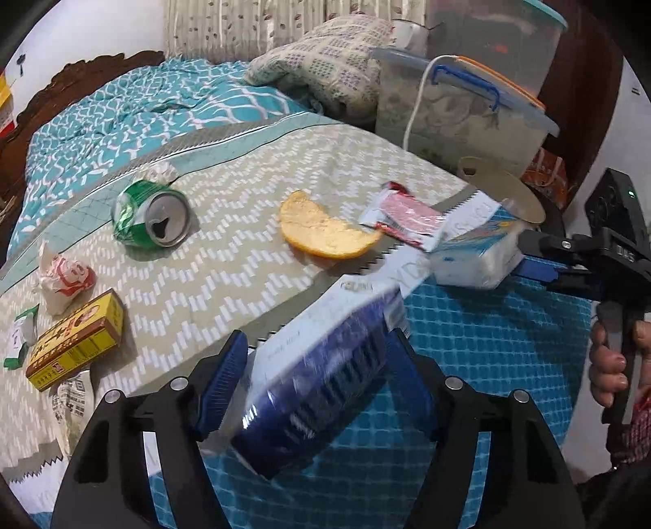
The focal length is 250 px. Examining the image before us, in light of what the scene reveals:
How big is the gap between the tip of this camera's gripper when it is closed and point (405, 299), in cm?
9.8

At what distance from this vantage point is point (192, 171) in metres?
0.325

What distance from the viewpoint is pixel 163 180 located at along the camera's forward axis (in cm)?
28.2

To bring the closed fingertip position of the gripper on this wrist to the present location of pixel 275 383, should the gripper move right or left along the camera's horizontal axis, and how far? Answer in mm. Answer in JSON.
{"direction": "left", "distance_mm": 19}

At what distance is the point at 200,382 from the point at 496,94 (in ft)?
1.925

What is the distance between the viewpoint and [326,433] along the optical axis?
0.130 metres

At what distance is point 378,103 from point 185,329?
0.658 m

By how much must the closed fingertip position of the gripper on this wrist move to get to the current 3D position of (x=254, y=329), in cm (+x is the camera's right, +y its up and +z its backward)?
(-4.7, -0.5, -4.4)

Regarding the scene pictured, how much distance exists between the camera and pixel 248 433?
8.4 centimetres

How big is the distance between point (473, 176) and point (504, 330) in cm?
43.7

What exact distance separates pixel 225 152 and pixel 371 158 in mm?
240

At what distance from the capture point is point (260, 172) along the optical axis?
0.315 metres

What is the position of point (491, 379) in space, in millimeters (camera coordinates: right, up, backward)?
(137, -84, -154)

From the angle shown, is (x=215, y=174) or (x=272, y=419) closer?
(x=272, y=419)

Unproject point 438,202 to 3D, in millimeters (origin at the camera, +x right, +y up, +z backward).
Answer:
(153, 94, -291)

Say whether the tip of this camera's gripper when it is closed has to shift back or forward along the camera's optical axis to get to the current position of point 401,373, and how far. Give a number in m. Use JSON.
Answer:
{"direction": "back", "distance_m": 0.038}

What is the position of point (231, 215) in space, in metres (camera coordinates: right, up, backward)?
(-0.097, 0.065, -0.257)

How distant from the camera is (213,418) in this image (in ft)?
0.222

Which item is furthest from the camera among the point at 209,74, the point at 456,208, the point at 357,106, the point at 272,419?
the point at 209,74

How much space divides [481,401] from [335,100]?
657 mm

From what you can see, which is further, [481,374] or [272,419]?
[481,374]

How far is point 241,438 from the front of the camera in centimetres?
8.3

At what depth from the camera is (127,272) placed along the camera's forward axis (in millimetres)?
203

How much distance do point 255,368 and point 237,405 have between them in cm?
2.1

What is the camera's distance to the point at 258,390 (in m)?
0.096

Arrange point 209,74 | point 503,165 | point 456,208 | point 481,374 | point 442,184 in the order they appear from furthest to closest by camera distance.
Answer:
point 209,74, point 503,165, point 442,184, point 456,208, point 481,374

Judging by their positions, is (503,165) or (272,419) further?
(503,165)
